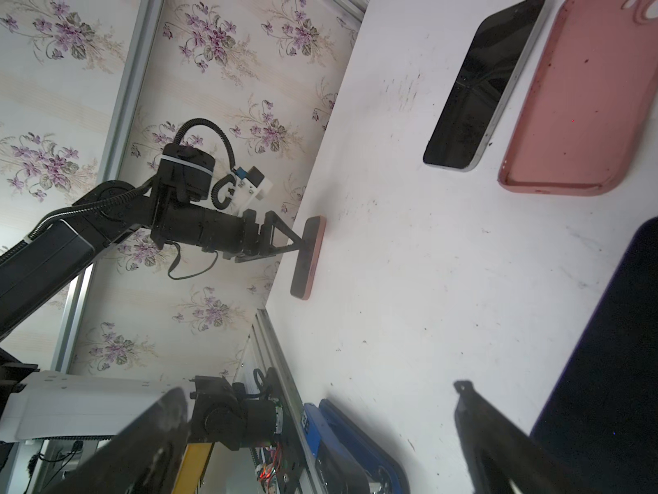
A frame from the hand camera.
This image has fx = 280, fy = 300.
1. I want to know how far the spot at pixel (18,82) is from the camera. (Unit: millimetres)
The depth is 469 millimetres.
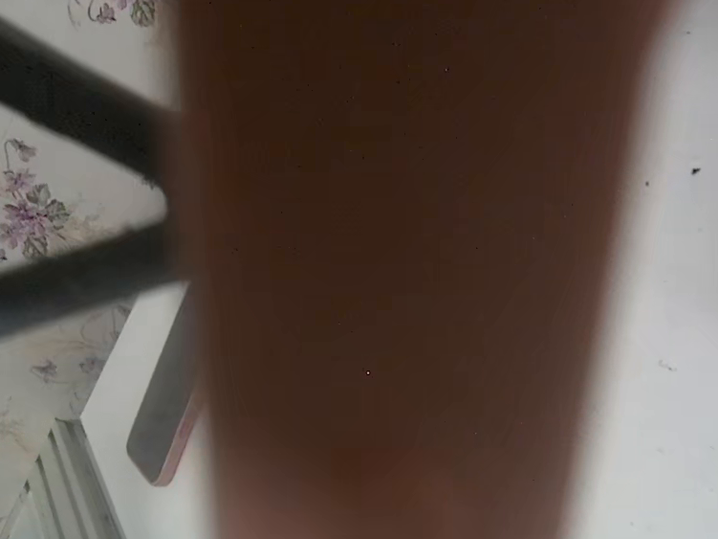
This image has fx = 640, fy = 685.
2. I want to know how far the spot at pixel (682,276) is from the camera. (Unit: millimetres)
The depth is 263 millimetres.
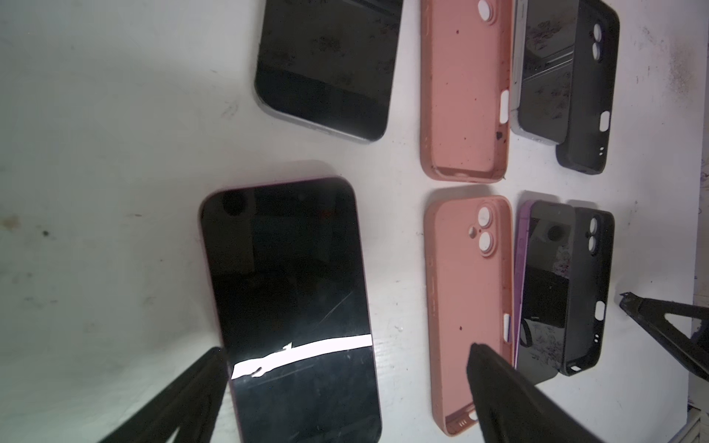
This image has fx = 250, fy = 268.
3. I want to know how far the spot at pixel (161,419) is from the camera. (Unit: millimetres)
The depth is 63 millimetres.
